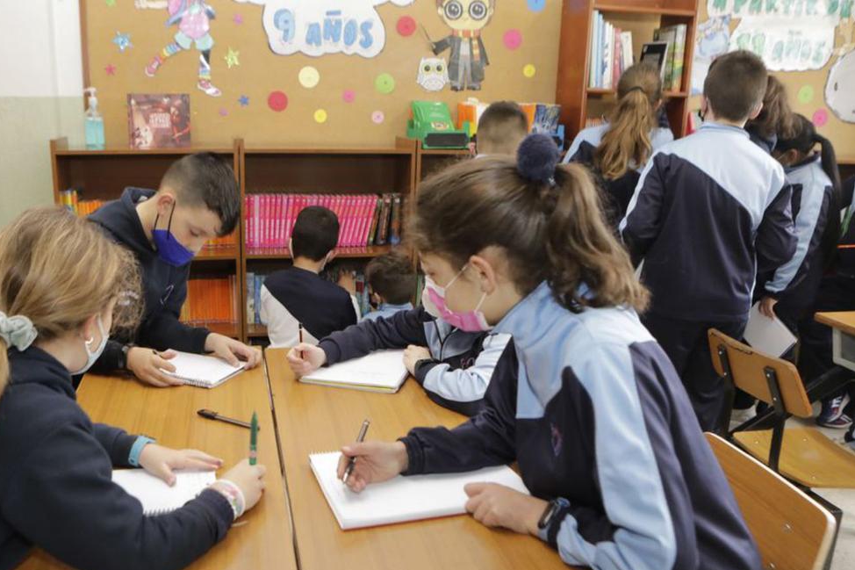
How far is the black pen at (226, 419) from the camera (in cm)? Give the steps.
Edge pixels: (196, 411), (250, 425)
True size parallel to the image plane ≈ 12.8 cm
Apparent size = √((250 − 196)² + (425 − 411)²) = 56 px
Focal length ≈ 720 px
Depth = focal length × true size / apparent size = 720 × 12.8 / 56 = 164.6 cm
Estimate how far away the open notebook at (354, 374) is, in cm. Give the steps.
Edge pixels: (300, 378), (406, 378)
True size parallel to the image plane ≈ 28.5 cm
Apparent size = 406 − 300 = 106 px
Depth = focal length × true size / apparent size = 720 × 28.5 / 106 = 193.6 cm
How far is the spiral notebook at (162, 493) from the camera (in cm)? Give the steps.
Edge pixels: (112, 477), (215, 481)
True size parallel to the image plane ≈ 18.9 cm
Apparent size = √((215 − 112)² + (481 − 477)²) = 103 px
Depth = focal length × true size / apparent size = 720 × 18.9 / 103 = 132.1 cm
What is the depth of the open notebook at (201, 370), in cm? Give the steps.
Edge pixels: (170, 360), (241, 371)
True size parallel to the image plane ≈ 19.7 cm
Apparent size = √((241 − 170)² + (371 − 360)²) = 72 px
Depth = focal length × true size / apparent size = 720 × 19.7 / 72 = 197.0 cm
